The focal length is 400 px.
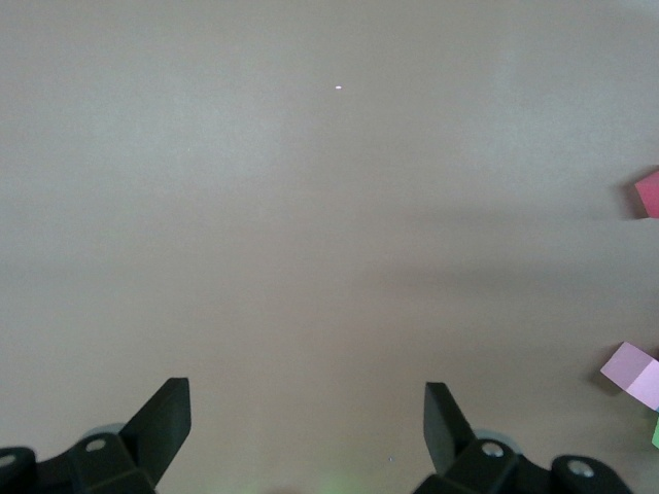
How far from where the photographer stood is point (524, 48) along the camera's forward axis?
1.819ft

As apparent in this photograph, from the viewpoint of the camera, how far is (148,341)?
647mm

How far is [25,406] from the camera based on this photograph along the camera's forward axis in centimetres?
67.2

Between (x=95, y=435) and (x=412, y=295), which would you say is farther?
(x=412, y=295)

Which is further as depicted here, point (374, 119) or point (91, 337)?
point (91, 337)

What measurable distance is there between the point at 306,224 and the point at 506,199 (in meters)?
0.303

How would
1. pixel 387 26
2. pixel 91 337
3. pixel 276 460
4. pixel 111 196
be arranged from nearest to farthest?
1. pixel 387 26
2. pixel 111 196
3. pixel 91 337
4. pixel 276 460

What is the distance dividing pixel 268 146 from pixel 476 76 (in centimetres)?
31.3

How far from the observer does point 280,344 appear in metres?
0.646

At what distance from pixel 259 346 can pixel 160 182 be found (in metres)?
0.297

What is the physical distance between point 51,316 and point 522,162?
2.534 ft

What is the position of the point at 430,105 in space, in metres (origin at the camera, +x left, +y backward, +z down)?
(-0.141, -0.570, -0.209)

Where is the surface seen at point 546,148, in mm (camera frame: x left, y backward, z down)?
(-314, -582, -151)

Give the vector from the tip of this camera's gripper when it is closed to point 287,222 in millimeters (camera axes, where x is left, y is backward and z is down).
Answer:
(58, -441, -105)

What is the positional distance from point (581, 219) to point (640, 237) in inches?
3.92

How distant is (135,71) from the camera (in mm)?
562

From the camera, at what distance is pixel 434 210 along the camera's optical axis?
0.601 metres

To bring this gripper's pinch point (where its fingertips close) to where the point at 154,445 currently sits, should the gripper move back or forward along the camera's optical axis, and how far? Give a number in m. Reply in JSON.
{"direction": "back", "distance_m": 0.041}

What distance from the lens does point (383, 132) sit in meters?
0.578

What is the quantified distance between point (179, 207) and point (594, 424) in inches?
30.39

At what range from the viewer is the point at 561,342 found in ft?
2.113

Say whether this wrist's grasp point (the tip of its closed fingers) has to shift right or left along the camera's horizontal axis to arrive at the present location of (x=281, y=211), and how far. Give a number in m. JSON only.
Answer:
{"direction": "left", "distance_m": 0.066}

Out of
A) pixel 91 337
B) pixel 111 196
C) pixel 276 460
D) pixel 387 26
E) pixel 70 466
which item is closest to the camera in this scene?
pixel 70 466

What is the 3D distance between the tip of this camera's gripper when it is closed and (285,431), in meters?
0.575

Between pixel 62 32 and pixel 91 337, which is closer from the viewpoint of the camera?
pixel 62 32

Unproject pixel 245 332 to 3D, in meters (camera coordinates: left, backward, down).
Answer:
(0.140, -0.643, 0.131)

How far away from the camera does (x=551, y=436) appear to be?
67.9cm
